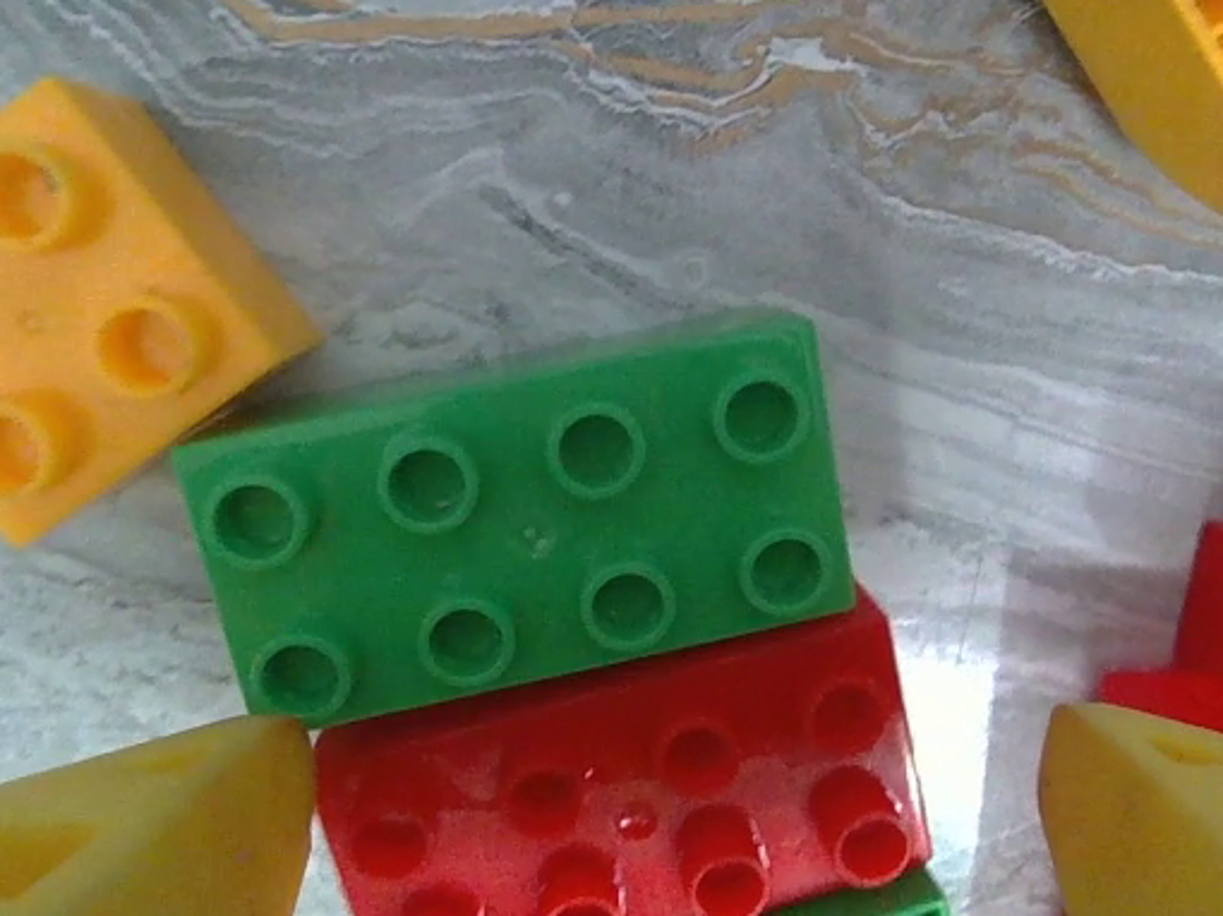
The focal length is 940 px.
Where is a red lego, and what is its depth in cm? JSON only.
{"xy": [559, 826], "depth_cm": 9.8}
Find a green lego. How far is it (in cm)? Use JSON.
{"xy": [420, 540], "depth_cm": 9.3}
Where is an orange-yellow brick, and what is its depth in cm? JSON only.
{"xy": [80, 305], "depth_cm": 8.5}
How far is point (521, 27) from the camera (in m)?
0.10
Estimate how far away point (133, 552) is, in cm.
10.8
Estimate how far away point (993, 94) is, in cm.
11.0
